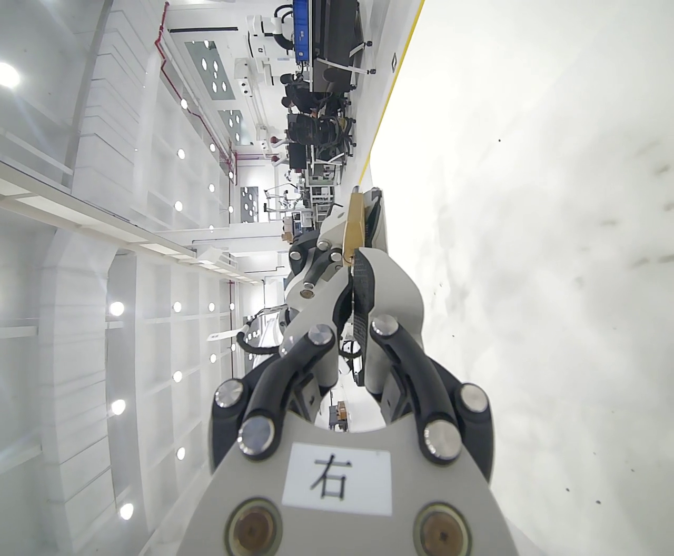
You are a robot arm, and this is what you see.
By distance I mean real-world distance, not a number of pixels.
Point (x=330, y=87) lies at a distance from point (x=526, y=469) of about 4.5 m.
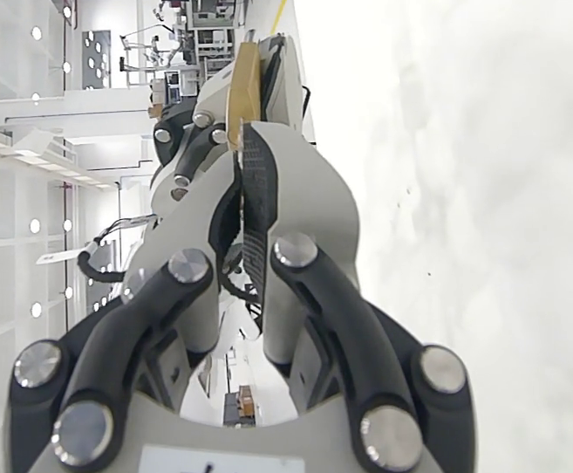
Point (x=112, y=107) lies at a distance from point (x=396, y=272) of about 5.5 m.
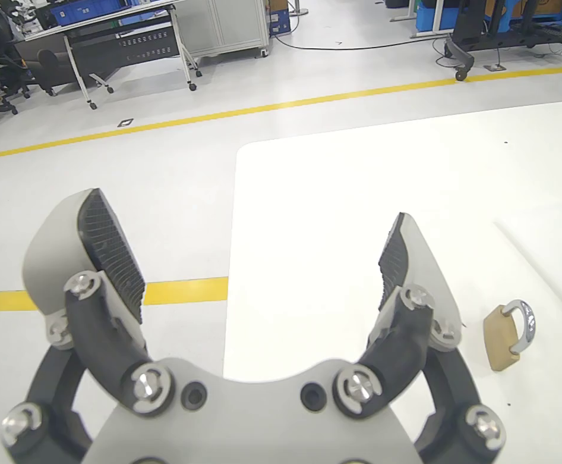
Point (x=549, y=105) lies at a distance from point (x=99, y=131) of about 2.7 m.
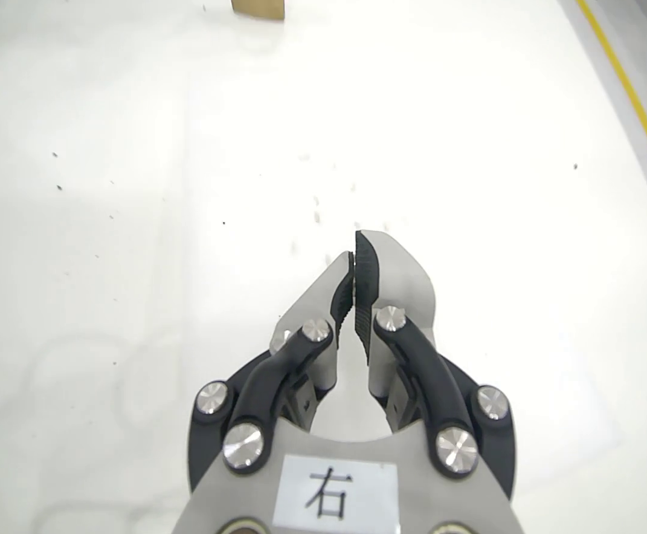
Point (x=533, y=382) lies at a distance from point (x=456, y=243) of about 0.1 m.
